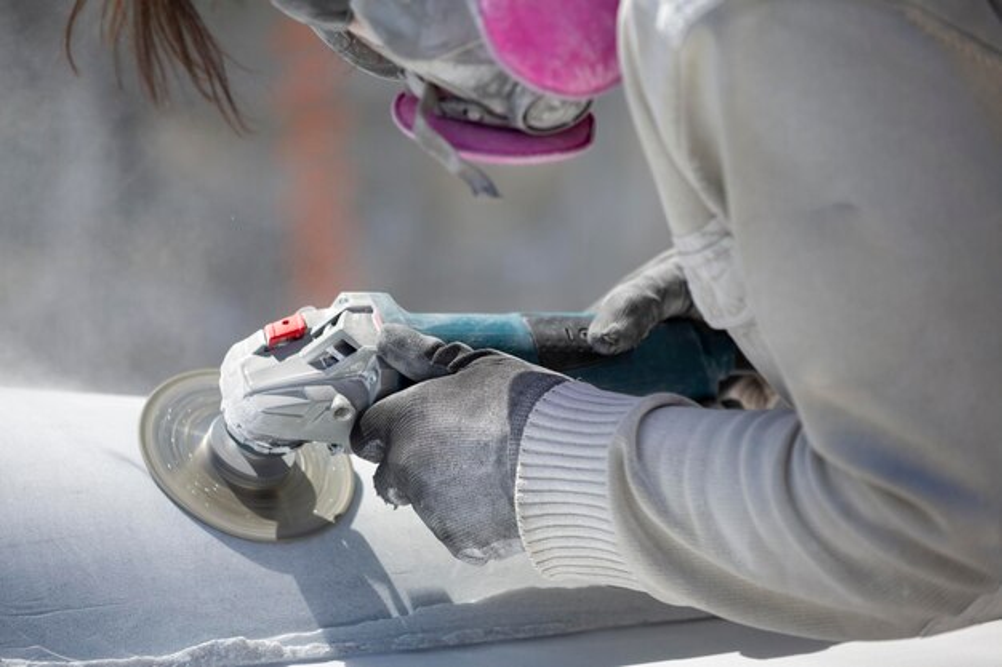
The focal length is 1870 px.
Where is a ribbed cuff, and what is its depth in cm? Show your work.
Pixel: (570, 485)
Edge pixels: (570, 383), (572, 576)
Size in the image = √((572 − 570)² + (576 − 383)²) = 193 px
Physical size ≈ 8.9 cm
Distance = focal length × physical size ÷ size in the image = 1870 × 8.9 ÷ 193 = 86.2 cm
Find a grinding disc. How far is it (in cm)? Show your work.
Pixel: (240, 477)
Edge pixels: (141, 416), (333, 520)
Size in the image = √((333 − 141)² + (520 − 416)²) = 218 px
Physical size ≈ 12.1 cm
Distance = focal length × physical size ÷ size in the image = 1870 × 12.1 ÷ 218 = 103.8 cm
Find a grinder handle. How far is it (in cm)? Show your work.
Pixel: (577, 360)
Edge pixels: (388, 319), (733, 370)
Size in the image = √((733 − 388)² + (370 − 319)²) = 349 px
Physical size ≈ 19.8 cm
Distance = focal length × physical size ÷ size in the image = 1870 × 19.8 ÷ 349 = 106.1 cm
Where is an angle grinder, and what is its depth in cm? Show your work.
Pixel: (336, 375)
Edge pixels: (144, 451), (725, 336)
Size in the image = √((725 − 144)² + (451 − 336)²) = 592 px
Physical size ≈ 32.5 cm
Distance = focal length × physical size ÷ size in the image = 1870 × 32.5 ÷ 592 = 102.7 cm
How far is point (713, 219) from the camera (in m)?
0.79
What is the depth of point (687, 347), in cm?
108.1
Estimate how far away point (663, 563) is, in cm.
83.1
